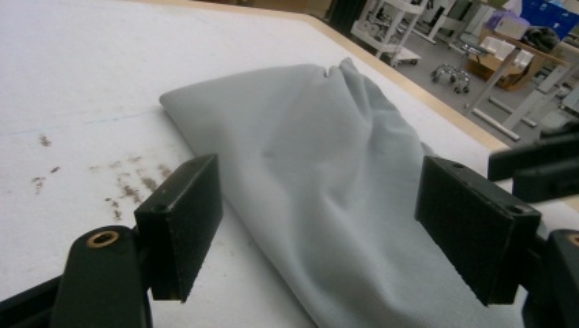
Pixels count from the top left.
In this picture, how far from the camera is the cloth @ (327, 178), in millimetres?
170
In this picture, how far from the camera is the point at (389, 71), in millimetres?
509
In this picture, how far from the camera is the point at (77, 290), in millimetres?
50
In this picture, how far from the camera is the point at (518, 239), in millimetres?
64
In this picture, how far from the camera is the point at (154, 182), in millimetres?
160
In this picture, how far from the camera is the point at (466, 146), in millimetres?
333
